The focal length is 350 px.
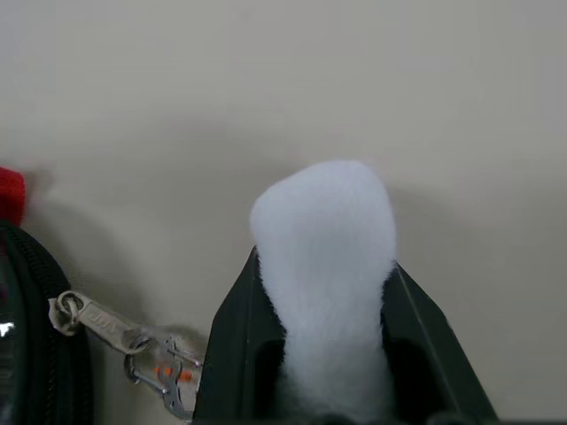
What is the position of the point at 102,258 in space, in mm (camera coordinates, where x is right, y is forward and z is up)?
(-64, 124, -17)

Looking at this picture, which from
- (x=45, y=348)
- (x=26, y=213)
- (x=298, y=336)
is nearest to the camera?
(x=298, y=336)

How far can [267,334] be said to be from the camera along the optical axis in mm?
59

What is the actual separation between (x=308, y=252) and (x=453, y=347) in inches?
1.14

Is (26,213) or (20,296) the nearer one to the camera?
(20,296)

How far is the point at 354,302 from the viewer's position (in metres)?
0.063

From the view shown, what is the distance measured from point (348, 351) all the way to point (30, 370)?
0.275 feet

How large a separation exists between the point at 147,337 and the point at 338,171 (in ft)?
0.251

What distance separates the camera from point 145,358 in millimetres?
102

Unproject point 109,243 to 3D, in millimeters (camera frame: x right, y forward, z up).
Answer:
(-63, 128, -12)

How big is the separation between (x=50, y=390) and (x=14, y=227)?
0.056 meters

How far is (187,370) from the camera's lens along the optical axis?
0.327ft

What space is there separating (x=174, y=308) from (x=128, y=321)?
0.014 m

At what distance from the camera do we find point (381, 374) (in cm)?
6.0

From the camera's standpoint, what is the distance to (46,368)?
0.091 metres

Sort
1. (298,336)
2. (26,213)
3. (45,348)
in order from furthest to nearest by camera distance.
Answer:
(26,213) > (45,348) > (298,336)

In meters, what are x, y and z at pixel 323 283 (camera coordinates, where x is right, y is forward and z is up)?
(0.008, 0.064, -0.013)

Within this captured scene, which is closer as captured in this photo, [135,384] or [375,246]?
[375,246]

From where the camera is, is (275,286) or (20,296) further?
(20,296)

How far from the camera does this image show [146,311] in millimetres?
113

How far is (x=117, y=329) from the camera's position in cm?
10.1

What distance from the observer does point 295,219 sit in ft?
0.225
